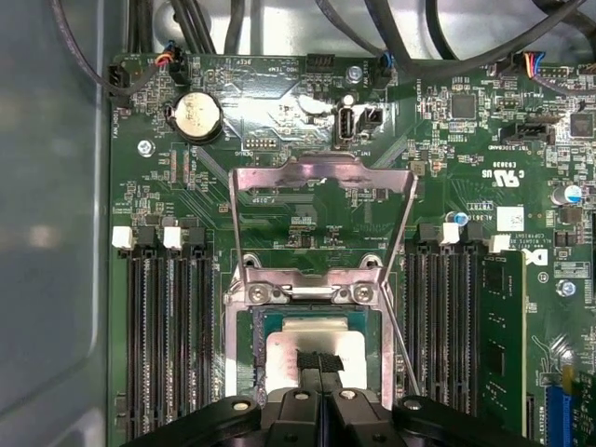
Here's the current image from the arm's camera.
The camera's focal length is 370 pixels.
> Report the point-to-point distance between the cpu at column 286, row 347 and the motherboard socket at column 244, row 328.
21 mm.
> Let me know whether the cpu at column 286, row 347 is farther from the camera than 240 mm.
No.
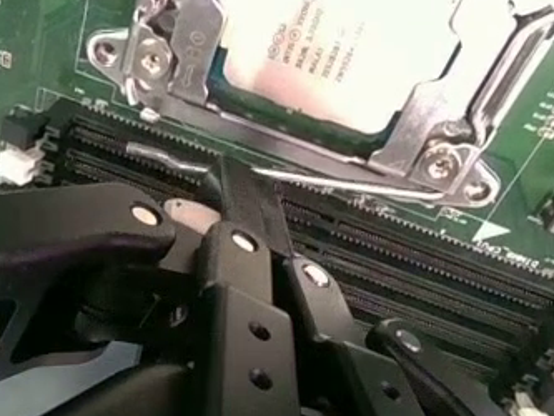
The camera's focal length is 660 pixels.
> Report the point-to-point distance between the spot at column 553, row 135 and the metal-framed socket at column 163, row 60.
89 mm.
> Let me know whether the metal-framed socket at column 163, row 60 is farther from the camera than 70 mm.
Yes.
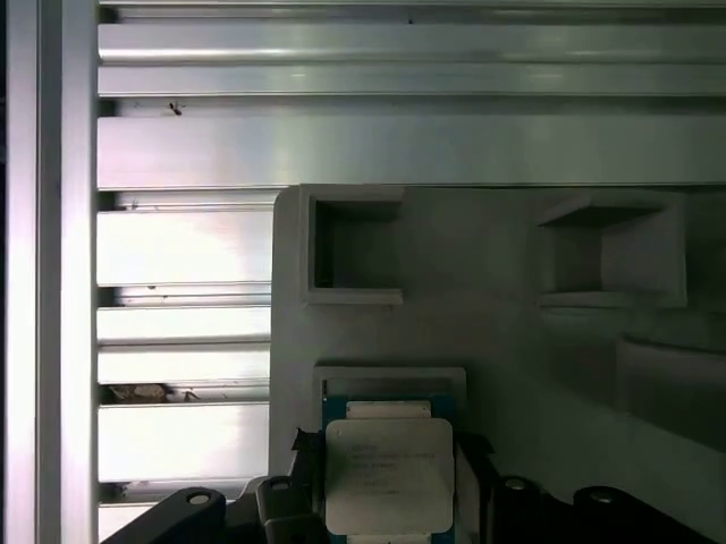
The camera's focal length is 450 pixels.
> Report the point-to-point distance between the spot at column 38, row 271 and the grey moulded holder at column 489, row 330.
187 mm.
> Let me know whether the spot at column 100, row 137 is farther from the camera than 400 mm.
No.
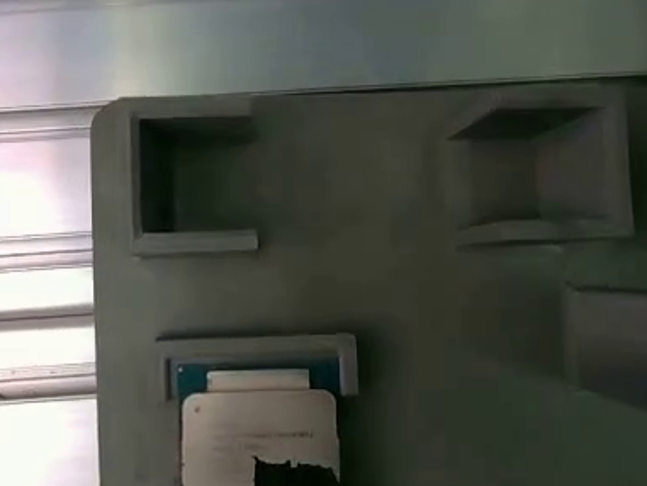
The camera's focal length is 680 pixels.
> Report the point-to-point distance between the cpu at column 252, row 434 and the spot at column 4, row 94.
127 mm.
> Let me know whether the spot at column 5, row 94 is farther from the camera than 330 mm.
No.
